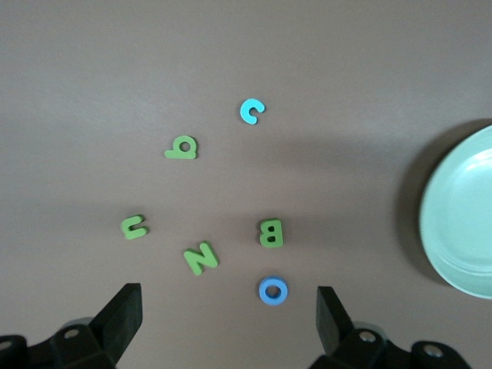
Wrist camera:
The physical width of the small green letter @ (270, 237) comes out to 0.9 in.
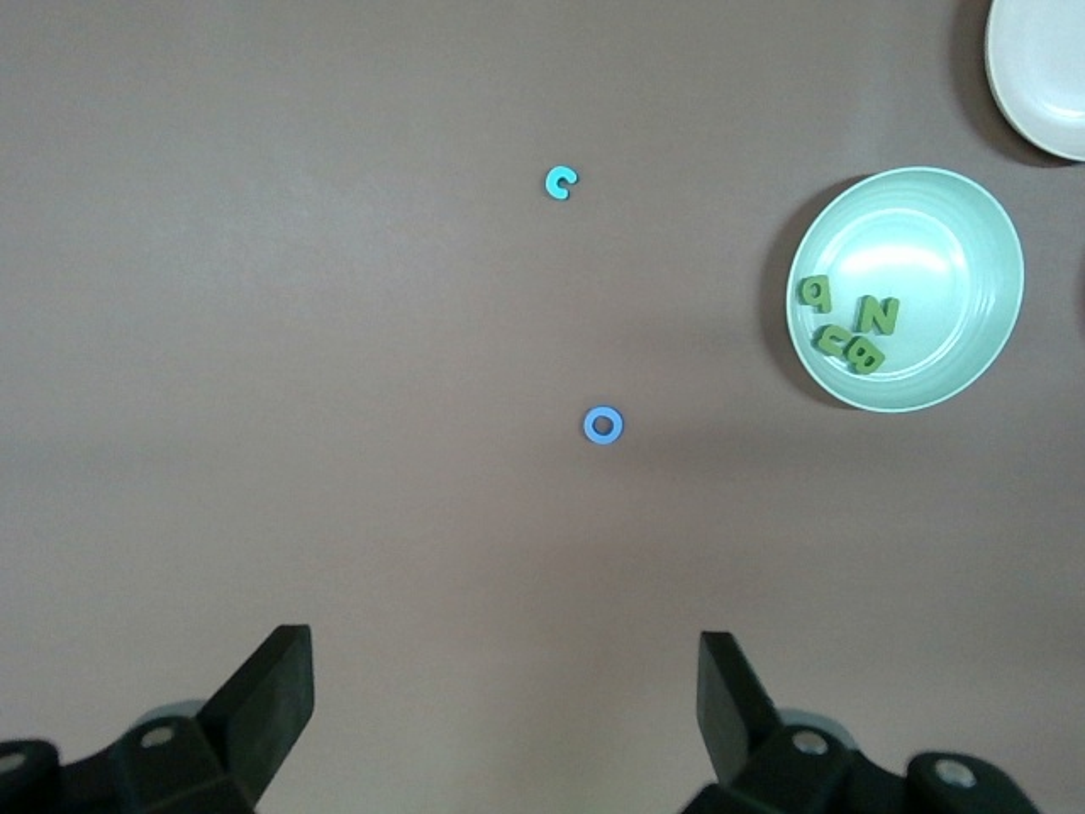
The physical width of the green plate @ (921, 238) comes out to 7.6 in.
